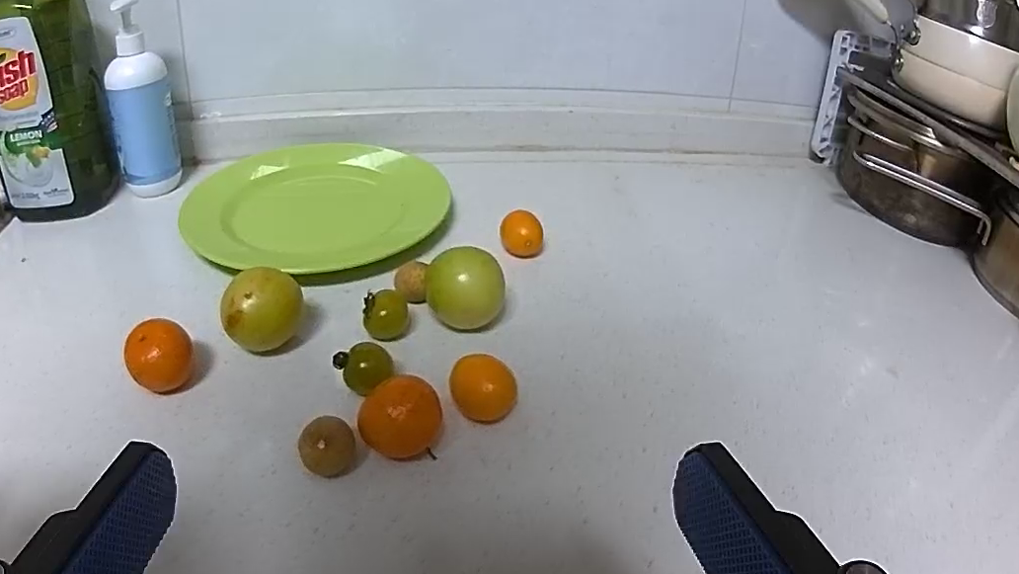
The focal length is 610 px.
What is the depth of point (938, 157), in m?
0.425
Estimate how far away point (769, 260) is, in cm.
44.0
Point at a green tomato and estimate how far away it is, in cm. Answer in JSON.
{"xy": [466, 287], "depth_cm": 34.9}
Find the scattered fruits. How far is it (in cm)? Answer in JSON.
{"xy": [399, 416], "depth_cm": 27.3}
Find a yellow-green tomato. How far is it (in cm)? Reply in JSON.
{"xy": [261, 309], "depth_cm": 32.8}
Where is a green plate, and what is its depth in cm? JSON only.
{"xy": [315, 205], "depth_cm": 50.0}
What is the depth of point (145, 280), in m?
0.418
